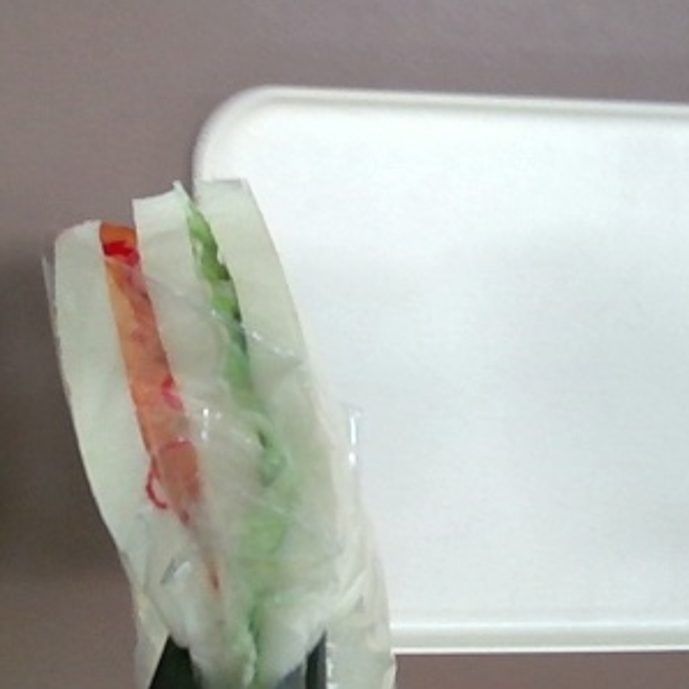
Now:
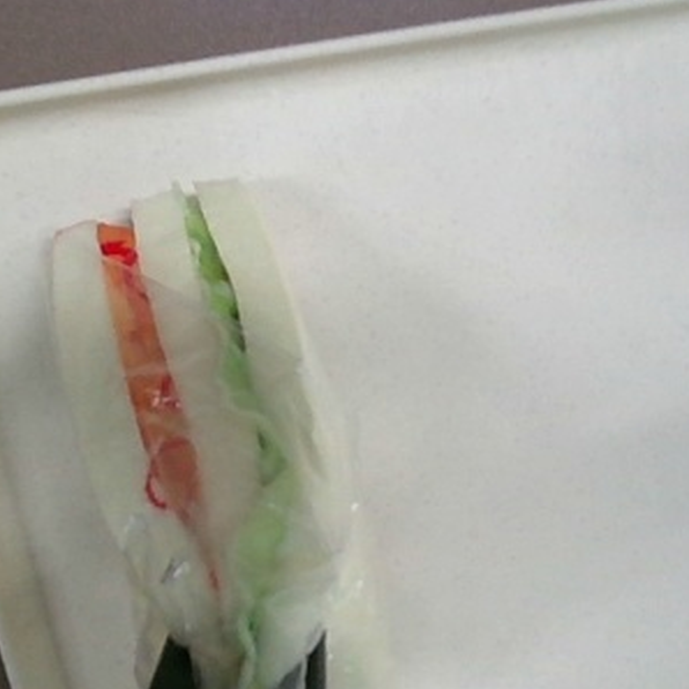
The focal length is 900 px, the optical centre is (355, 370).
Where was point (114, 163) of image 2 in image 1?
[327, 138]
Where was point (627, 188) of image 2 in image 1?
[618, 214]
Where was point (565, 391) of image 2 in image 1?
[555, 328]
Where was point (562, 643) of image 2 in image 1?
[521, 484]
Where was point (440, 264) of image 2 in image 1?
[498, 236]
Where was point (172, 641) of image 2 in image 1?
on the gripper
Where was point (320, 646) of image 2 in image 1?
on the gripper
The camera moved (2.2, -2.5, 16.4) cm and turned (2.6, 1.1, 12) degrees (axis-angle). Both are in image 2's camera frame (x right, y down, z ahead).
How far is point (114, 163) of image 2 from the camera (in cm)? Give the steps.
In image 1: (327, 138)
Lens distortion: small
With the camera's turn undone = (327, 138) rotated by (-2.6, -1.1, -12) degrees = (267, 193)
Parallax in x = 267 - 114 = 153 px
Pixels from centre = 267 - 355 = -88 px
Depth = (focal length * move right - pixels from centre * move ahead) / parallax = (900 * 2.2 - (-88) * 16.4) / 153 = (1980 - (-1443.2)) / 153 = 3423.2 / 153 = 22.4 cm
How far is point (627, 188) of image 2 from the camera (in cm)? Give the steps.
In image 1: (618, 214)
Lens distortion: small
With the camera's turn undone = (618, 214) rotated by (-2.6, -1.1, -12) degrees = (564, 207)
Parallax in x = 564 - 627 = -63 px
Pixels from centre = 564 - 355 = 209 px
Depth = (focal length * move right - pixels from centre * move ahead) / parallax = (900 * 2.2 - 209 * 16.4) / (-63) = (1980 - 3427.6) / (-63) = -1447.6 / (-63) = 23.0 cm
